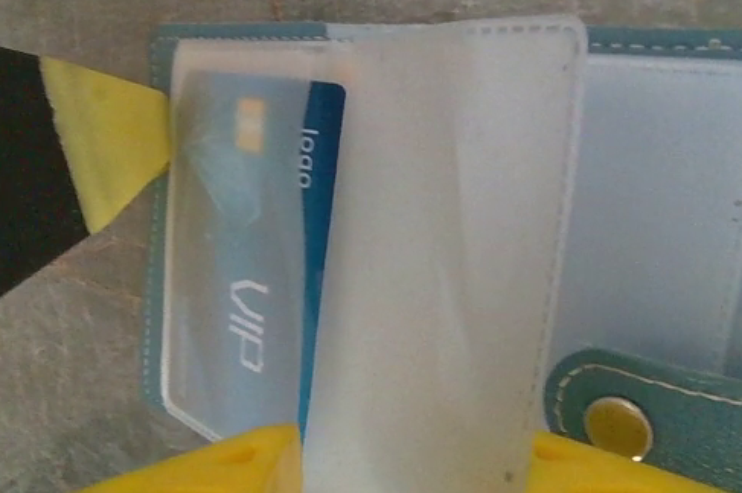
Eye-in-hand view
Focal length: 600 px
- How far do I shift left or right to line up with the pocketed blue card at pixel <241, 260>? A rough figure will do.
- left by 3 cm
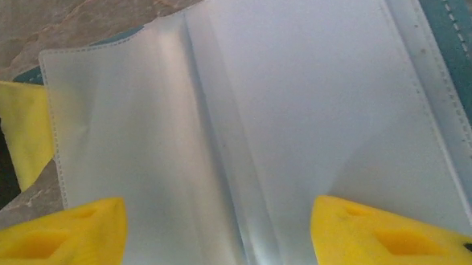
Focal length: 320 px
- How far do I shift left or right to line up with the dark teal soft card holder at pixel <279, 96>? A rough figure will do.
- right by 2 cm
